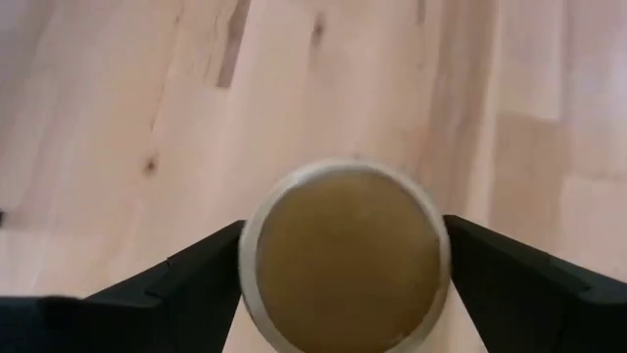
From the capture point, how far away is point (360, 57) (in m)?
0.220

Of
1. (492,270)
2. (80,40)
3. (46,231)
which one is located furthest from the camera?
(80,40)

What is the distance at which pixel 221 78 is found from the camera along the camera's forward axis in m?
0.213

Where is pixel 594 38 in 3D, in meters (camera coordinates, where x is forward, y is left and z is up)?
(0.231, -0.204, 0.104)

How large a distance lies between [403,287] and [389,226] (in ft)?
0.057

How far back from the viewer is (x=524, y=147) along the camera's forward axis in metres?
0.215

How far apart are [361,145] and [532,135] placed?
0.119m

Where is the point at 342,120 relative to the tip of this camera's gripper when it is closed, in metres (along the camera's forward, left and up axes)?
(0.103, -0.007, 0.059)

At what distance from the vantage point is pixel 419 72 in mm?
220

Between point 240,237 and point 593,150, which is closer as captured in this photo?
point 240,237

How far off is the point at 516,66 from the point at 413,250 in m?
0.203

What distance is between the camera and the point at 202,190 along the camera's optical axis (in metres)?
0.201

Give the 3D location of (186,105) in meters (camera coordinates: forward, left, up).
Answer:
(0.209, 0.085, 0.049)

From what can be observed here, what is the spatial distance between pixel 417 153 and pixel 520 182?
7.2cm

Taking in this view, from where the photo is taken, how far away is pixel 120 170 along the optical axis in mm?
200

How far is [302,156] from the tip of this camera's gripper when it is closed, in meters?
0.105

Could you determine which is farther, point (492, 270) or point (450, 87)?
point (450, 87)

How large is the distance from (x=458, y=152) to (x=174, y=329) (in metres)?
0.199

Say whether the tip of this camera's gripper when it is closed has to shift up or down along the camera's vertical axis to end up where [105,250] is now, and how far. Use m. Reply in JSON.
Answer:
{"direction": "down", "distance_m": 0.024}

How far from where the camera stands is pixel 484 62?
0.734 ft

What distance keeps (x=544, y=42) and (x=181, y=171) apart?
27.0cm

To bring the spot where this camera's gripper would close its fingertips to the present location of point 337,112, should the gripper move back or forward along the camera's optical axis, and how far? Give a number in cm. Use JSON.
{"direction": "forward", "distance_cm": 10.3}

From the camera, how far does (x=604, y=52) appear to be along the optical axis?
0.230 meters

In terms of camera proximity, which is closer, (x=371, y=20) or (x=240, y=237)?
(x=240, y=237)

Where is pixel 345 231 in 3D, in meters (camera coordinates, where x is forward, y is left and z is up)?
(0.092, -0.008, -0.015)

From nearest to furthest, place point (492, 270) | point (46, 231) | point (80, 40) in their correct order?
point (492, 270) → point (46, 231) → point (80, 40)

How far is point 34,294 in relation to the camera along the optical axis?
186 millimetres
